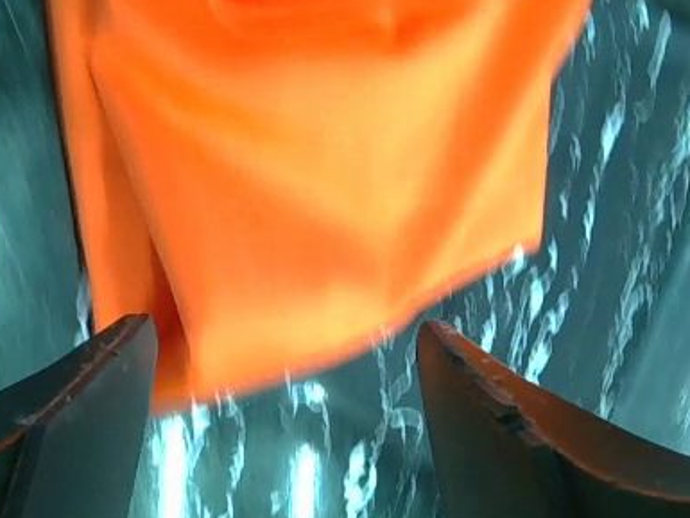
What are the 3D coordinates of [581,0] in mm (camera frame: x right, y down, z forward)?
(98, -108, 296)

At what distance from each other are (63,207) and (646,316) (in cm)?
53.2

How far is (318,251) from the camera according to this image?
0.254 m

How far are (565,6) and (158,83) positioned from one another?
0.181m

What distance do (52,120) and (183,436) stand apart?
0.457 feet

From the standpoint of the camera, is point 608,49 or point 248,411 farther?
point 608,49

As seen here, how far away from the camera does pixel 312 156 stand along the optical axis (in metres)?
0.238

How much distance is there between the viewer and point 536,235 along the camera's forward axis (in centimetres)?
37.2

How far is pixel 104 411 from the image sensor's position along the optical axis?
4.28 inches

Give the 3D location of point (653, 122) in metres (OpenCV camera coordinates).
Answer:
(0.201, -0.089, 0.468)

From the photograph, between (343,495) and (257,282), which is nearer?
(257,282)

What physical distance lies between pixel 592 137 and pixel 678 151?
0.454 ft

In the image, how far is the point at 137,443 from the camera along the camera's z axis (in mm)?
133

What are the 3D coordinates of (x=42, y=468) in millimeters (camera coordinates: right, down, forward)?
(-36, 25, 82)

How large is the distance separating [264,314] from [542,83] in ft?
0.522

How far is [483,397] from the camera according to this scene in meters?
0.105

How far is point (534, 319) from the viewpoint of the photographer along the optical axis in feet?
1.503

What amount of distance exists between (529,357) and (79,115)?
364 mm

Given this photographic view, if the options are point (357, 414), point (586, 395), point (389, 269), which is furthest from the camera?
point (586, 395)

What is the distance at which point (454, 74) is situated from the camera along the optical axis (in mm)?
266

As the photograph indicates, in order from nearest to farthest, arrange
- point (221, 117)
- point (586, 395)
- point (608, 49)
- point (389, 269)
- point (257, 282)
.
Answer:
point (221, 117), point (257, 282), point (389, 269), point (608, 49), point (586, 395)

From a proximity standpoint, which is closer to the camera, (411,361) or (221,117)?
(221,117)

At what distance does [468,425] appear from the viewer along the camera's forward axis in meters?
0.114
